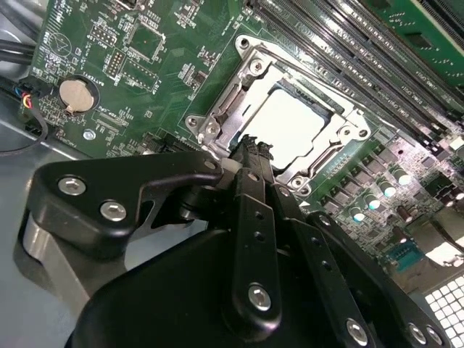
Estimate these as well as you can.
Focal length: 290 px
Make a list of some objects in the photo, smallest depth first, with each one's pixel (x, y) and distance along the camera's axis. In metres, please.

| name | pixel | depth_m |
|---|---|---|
| green RAM module | [408, 19] | 0.129 |
| black cable | [35, 112] | 0.162 |
| black memory slot | [407, 77] | 0.162 |
| black memory slot | [371, 80] | 0.165 |
| green motherboard | [151, 66] | 0.165 |
| black memory slot | [383, 111] | 0.172 |
| cylindrical capacitor | [402, 177] | 0.192 |
| cylindrical capacitor | [458, 194] | 0.195 |
| cylindrical capacitor | [388, 190] | 0.198 |
| cylindrical capacitor | [447, 201] | 0.199 |
| cylindrical capacitor | [373, 202] | 0.204 |
| cylindrical capacitor | [356, 213] | 0.211 |
| cylindrical capacitor | [402, 211] | 0.212 |
| cylindrical capacitor | [397, 232] | 0.223 |

